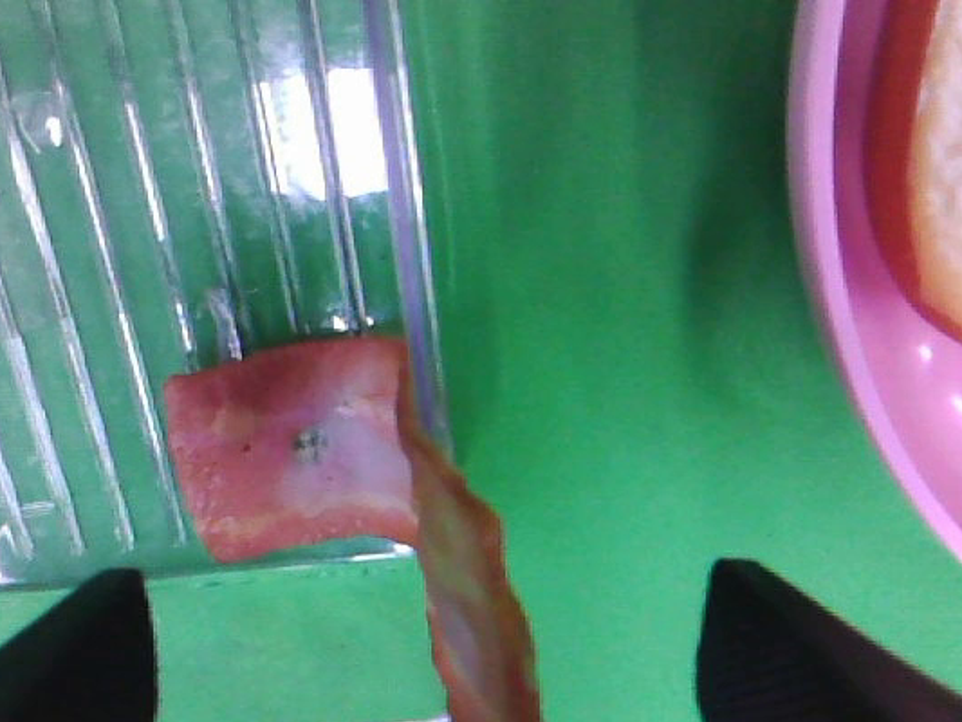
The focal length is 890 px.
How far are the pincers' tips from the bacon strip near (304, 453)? About 0.060m
